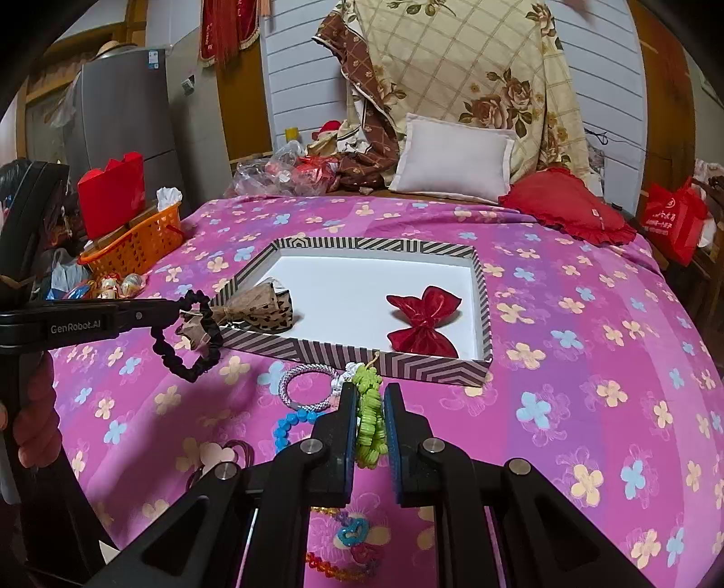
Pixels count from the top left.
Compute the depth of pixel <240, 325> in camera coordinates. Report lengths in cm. 29.8 centimeters.
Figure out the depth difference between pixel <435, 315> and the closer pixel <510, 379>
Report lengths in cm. 5.0 centimeters.
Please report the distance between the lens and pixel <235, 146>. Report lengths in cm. 121.7 centimeters.
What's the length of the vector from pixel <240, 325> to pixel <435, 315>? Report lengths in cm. 21.9 centimeters.
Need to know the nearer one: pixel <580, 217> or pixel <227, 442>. Pixel <227, 442>.
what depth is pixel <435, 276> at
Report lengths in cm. 39.1 centimeters.
